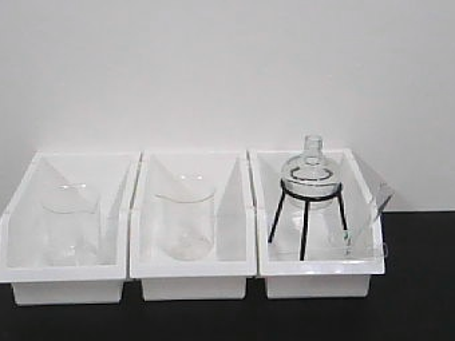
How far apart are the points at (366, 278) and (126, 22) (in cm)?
46.7
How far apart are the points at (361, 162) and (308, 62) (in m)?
0.178
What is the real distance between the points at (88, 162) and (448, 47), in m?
0.547
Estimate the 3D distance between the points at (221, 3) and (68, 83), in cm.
24.4
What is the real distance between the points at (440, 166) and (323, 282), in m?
0.313
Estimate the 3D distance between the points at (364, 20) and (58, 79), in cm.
43.8
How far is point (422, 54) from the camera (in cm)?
94.0
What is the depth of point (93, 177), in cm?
97.5
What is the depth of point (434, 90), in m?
0.960
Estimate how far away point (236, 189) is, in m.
0.998
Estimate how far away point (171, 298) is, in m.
0.835
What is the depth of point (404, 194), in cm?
102.9
